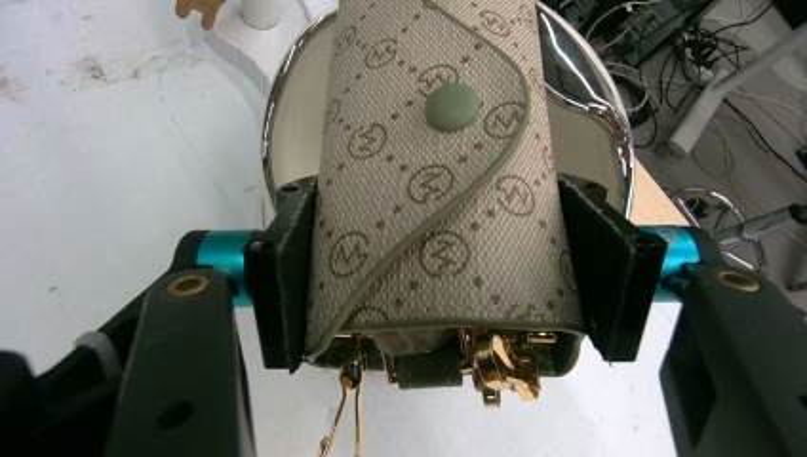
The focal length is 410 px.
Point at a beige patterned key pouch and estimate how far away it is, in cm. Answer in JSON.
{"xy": [440, 261], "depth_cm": 8.3}
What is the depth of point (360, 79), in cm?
10.2
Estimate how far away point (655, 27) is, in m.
1.297
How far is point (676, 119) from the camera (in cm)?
140.4
